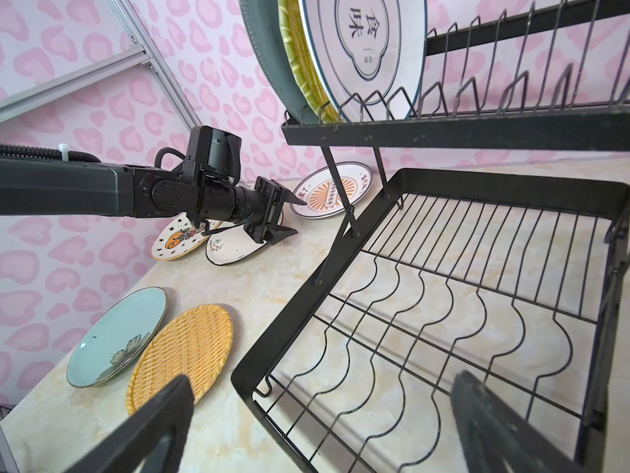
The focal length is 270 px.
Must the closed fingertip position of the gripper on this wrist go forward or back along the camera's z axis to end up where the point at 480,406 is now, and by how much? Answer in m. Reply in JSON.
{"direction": "back", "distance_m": 0.023}

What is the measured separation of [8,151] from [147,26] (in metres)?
0.620

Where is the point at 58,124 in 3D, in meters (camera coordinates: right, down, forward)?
(-0.573, -0.234, 0.604)

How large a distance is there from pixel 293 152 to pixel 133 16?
19.71 inches

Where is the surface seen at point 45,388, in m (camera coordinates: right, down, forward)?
(-0.521, 0.275, 0.518)

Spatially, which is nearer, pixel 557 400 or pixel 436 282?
pixel 557 400

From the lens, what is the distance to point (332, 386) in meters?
0.315

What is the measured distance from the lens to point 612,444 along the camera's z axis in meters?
0.210

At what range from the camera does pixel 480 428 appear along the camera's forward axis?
0.072m

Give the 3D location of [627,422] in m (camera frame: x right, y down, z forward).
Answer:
(0.261, 0.145, 0.215)

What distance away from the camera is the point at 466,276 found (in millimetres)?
331

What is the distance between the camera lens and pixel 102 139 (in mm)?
669

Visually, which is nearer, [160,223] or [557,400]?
[557,400]

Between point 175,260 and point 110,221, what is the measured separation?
0.644ft

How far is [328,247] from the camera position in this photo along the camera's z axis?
1.644 feet

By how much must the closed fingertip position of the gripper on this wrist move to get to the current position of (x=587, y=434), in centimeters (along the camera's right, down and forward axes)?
(19.3, 8.0, 8.9)

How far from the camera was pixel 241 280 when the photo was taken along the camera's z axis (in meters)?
0.526

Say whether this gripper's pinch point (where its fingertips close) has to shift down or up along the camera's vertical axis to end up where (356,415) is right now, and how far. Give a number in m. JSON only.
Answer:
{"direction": "down", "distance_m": 0.131}

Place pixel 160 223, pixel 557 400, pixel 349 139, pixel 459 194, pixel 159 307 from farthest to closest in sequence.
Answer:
pixel 160 223
pixel 159 307
pixel 459 194
pixel 557 400
pixel 349 139

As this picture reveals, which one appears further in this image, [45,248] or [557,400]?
[45,248]

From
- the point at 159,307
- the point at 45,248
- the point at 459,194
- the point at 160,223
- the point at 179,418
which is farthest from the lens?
the point at 160,223

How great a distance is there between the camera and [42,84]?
1.821 feet

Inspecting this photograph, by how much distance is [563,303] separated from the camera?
0.936 ft

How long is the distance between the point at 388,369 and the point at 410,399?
3.4 centimetres

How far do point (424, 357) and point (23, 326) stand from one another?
804mm

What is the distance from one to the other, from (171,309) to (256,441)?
336 mm

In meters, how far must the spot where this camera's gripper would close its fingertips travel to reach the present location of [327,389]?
0.252
